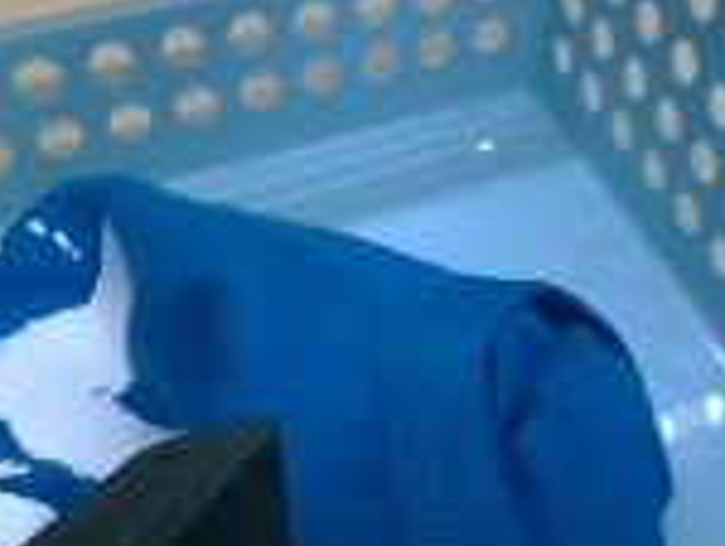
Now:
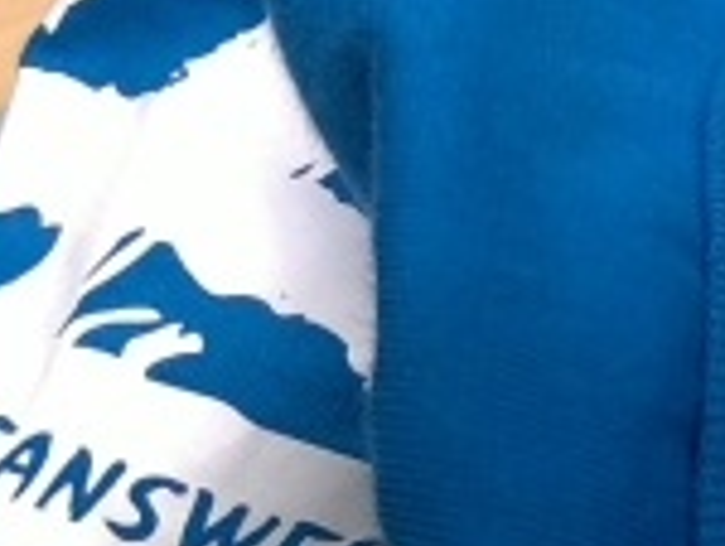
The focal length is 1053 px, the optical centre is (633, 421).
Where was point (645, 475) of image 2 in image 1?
moved
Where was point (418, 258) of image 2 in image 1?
moved
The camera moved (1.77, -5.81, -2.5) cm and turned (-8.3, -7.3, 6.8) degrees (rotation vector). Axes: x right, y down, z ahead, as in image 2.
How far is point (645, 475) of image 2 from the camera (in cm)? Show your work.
In image 1: it moved, so can't triangulate
Depth by eye ≈ 7.0 cm
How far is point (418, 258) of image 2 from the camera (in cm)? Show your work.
In image 1: it moved, so can't triangulate
Depth by eye ≈ 7.0 cm
